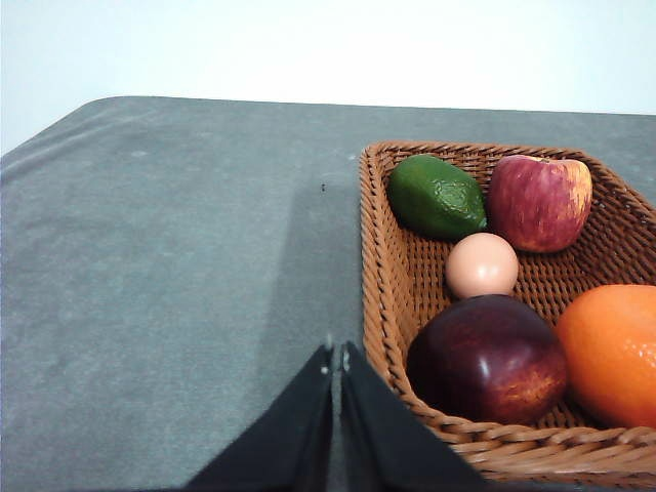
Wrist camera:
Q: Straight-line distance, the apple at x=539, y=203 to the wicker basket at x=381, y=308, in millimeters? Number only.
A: 163
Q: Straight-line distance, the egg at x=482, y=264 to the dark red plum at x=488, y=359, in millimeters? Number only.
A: 99
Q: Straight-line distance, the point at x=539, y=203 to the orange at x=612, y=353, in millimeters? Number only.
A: 139
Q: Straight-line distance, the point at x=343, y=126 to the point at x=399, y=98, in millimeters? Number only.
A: 129
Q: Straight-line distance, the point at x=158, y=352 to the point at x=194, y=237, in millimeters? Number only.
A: 128
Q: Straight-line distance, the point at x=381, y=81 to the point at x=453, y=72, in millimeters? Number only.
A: 104
